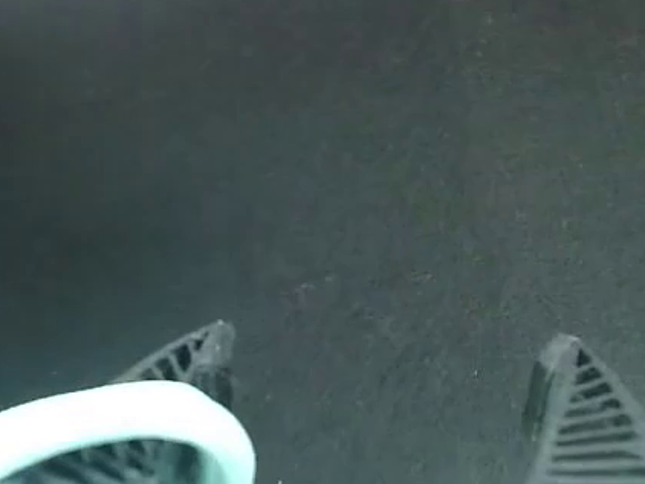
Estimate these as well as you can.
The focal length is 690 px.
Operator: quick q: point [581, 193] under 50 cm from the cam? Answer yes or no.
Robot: Yes.
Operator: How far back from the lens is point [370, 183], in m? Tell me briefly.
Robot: The range from the camera to point [370, 183] is 0.273 m.
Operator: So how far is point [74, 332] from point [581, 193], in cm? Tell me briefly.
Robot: A straight line from point [74, 332] to point [581, 193] would be 20.3 cm long.
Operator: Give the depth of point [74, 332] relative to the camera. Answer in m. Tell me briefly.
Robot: From the lens, point [74, 332] is about 0.268 m away.
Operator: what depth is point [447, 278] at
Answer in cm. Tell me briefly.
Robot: The depth of point [447, 278] is 26.4 cm.
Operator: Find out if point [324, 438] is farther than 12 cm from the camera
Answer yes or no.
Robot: Yes.
